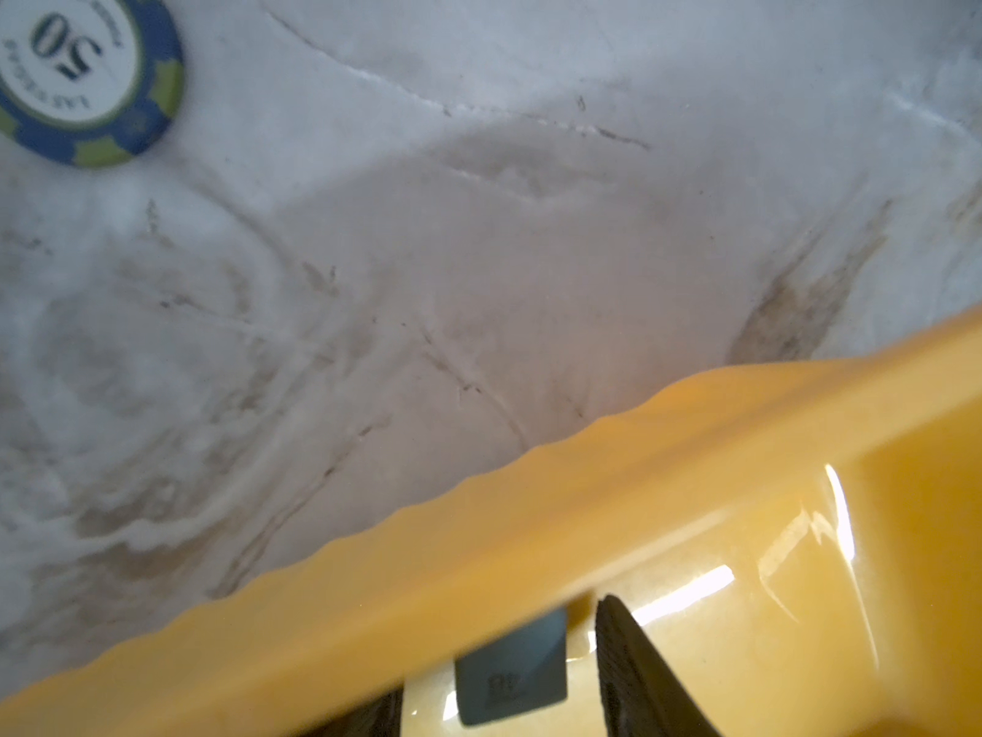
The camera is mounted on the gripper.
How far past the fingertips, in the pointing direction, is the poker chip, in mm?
roughly 34 mm
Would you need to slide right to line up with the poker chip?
nope
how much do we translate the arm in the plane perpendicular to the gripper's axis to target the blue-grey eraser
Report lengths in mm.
right: 2 mm and down: 4 mm
